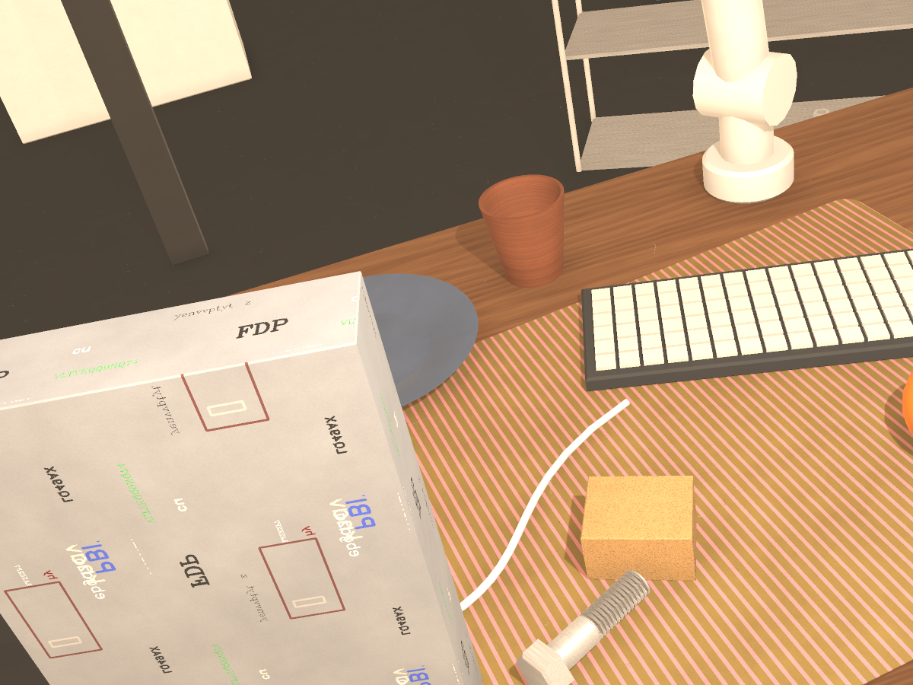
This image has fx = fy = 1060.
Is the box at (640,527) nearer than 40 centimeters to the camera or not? no
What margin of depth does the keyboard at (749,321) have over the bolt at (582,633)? approximately 21.9 centimeters
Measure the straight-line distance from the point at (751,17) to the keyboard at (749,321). approximately 27.8 centimeters
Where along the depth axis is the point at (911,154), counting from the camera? approximately 104.5 centimeters
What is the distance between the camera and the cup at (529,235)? approximately 94.6 centimeters
